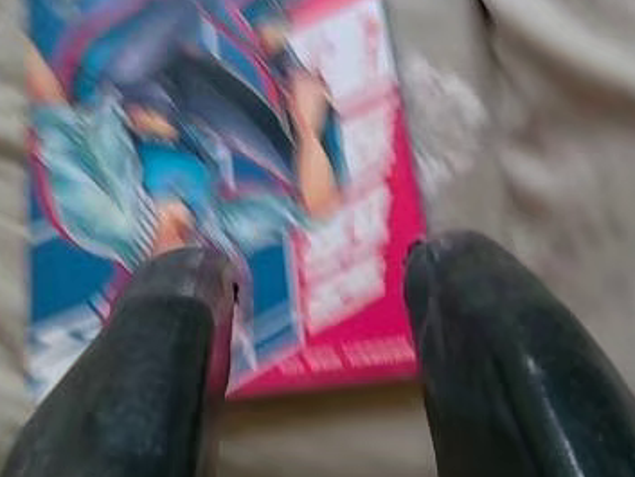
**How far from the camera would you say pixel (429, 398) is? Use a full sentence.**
The camera is separated from pixel (429, 398) by 9.6 centimeters.

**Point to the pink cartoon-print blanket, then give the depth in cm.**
This photo doesn't show any pink cartoon-print blanket.

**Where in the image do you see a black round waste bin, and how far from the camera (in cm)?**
There isn't a black round waste bin in this view.

